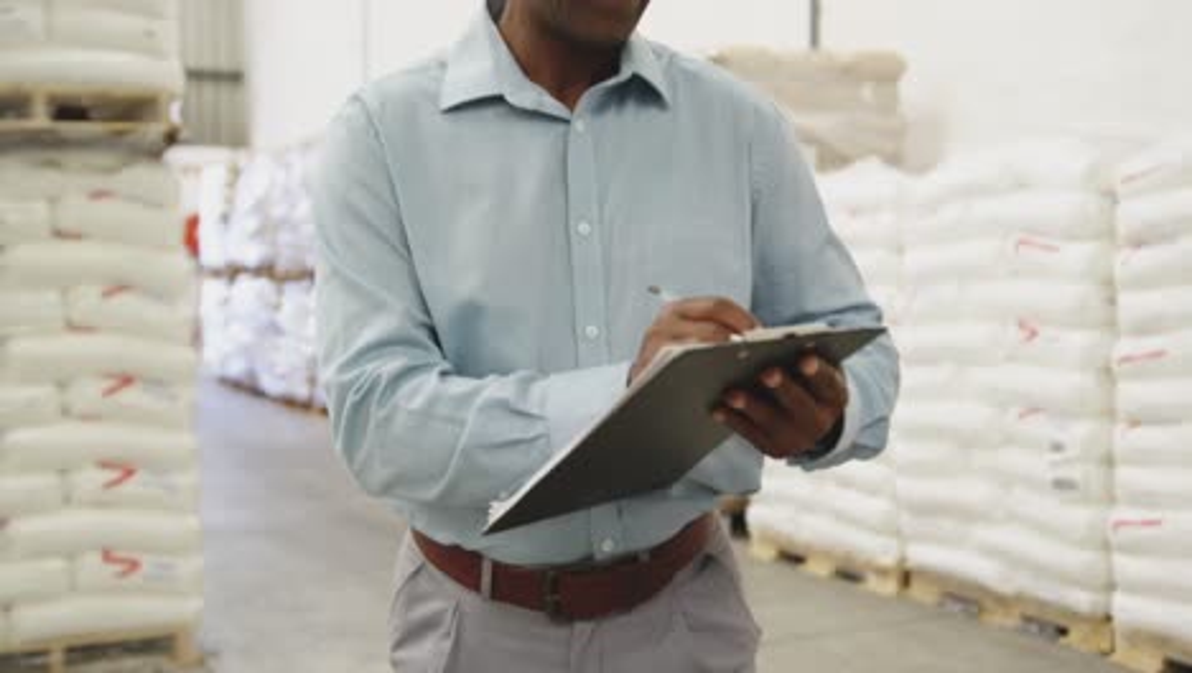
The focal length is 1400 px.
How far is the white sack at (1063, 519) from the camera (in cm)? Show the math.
Opposite edges: (1006, 508), (1106, 530)
Real span: about 34.2 cm
Apparent span = sqrt((1106 - 1006)^2 + (530 - 508)^2) = 102 px
Distance from the camera = focal length * real span / apparent span = 1400 * 34.2 / 102 = 469.4 cm
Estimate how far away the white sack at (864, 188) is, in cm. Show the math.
Opposite edges: (819, 190), (910, 179)
Real span: about 36.9 cm
Apparent span = sqrt((910 - 819)^2 + (190 - 179)^2) = 92 px
Distance from the camera = focal length * real span / apparent span = 1400 * 36.9 / 92 = 561.5 cm
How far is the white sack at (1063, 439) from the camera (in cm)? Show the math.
Opposite edges: (1002, 428), (1111, 441)
Real span: about 36.8 cm
Apparent span = sqrt((1111 - 1002)^2 + (441 - 428)^2) = 110 px
Distance from the camera = focal length * real span / apparent span = 1400 * 36.8 / 110 = 468.4 cm
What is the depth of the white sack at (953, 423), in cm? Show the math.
Opposite edges: (894, 414), (1001, 428)
Real span: about 39.5 cm
Apparent span = sqrt((1001 - 894)^2 + (428 - 414)^2) = 108 px
Distance from the camera = focal length * real span / apparent span = 1400 * 39.5 / 108 = 512.0 cm
